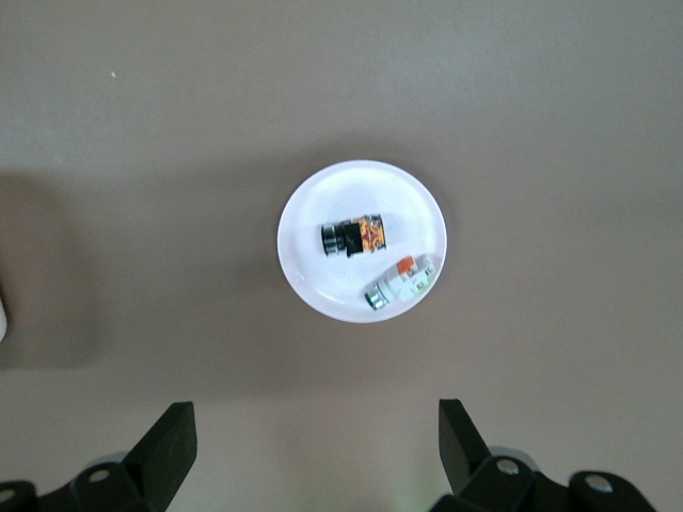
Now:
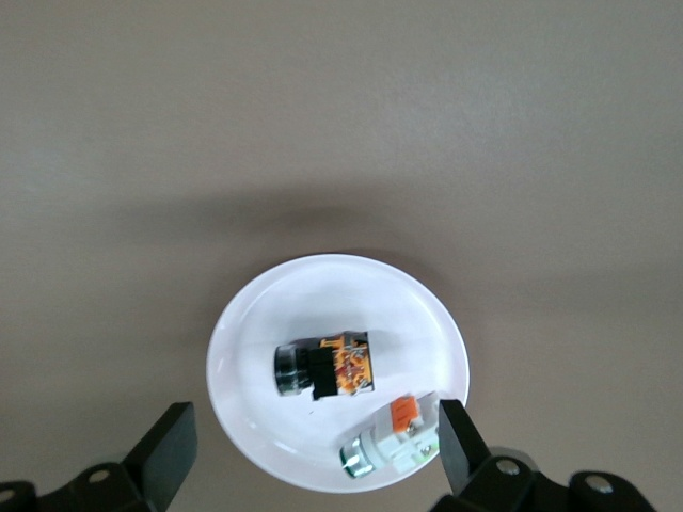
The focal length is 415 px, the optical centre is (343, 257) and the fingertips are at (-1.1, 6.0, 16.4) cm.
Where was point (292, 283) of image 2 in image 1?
[330, 183]
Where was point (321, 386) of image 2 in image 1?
[352, 248]
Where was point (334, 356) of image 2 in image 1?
[360, 227]
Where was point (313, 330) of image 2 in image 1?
[344, 214]
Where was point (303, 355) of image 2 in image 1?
[340, 229]
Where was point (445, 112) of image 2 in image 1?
[427, 63]
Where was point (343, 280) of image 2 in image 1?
[364, 180]
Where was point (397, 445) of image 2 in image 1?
[401, 282]
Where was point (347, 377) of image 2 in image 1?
[368, 240]
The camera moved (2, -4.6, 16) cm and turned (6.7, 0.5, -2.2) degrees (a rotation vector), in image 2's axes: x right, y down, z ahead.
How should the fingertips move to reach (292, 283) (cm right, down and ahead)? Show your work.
Match in image 1: (330, 183)
Lens distortion: small
With the camera's turn undone = (330, 183) rotated by (-6.7, -0.5, 2.2) degrees = (328, 232)
Disparity in y = 232 - 283 = -51 px
Pixels from centre = 232 - 257 = -25 px
Depth = (focal length * move down - pixels from centre * move ahead) / disparity = (415 * (-4.6) - (-25) * 16) / (-51) = (-1909 - (-400)) / (-51) = -1509 / (-51) = 29.6 cm
Right of the camera = (x - centre x) * depth / focal length = (292 - 343) * 29.6 / 415 = -3.6 cm
Down from the camera = (y - centre y) * depth / focal length = (283 - 257) * 29.6 / 415 = 1.9 cm
Offset = (right, down, depth) - fingertips = (-3.6, 1.9, 29.6) - (-1.1, 6.0, 16.4) = (-2.5, -4.1, 13.2) cm
Between the fingers? no
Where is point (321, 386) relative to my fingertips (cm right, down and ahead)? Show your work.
Match in image 1: (352, 248)
Lens distortion: small
With the camera's turn undone = (352, 248) rotated by (-6.7, -0.5, 2.2) degrees = (348, 297)
Disparity in y = 297 - 386 = -89 px
Pixels from centre = 297 - 257 = 40 px
Depth = (focal length * move down - pixels from centre * move ahead) / disparity = (415 * (-4.6) - 40 * 16) / (-89) = (-1909 - 640) / (-89) = -2549 / (-89) = 28.6 cm
Right of the camera = (x - centre x) * depth / focal length = (321 - 343) * 28.6 / 415 = -1.5 cm
Down from the camera = (y - centre y) * depth / focal length = (386 - 257) * 28.6 / 415 = 8.9 cm
Offset = (right, down, depth) - fingertips = (-1.5, 8.9, 28.6) - (-1.1, 6.0, 16.4) = (-0.4, 2.9, 12.2) cm
Between the fingers? no
